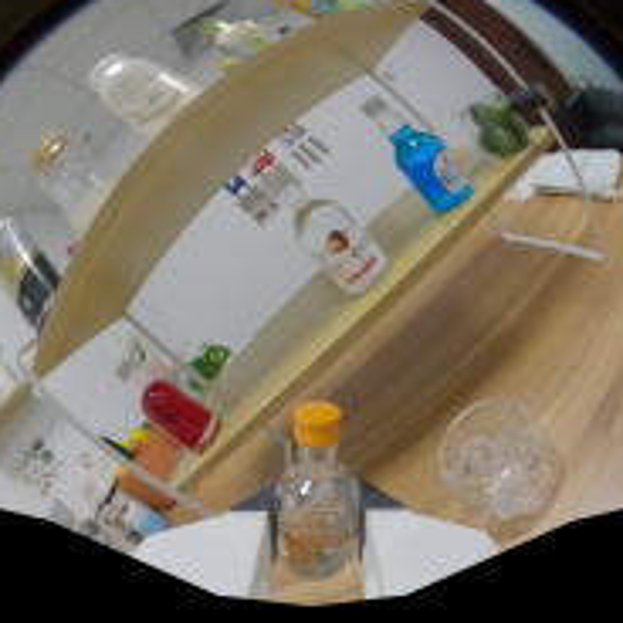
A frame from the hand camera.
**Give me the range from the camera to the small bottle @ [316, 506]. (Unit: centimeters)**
8.6 centimeters or so.

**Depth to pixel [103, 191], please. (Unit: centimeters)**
Around 15.9 centimeters.

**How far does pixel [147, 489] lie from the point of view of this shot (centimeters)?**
About 55.4 centimeters from the camera.

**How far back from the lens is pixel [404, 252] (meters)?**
It's roughly 0.199 meters from the lens.

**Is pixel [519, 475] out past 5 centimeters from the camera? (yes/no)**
Yes

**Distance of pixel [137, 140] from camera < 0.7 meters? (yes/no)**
No

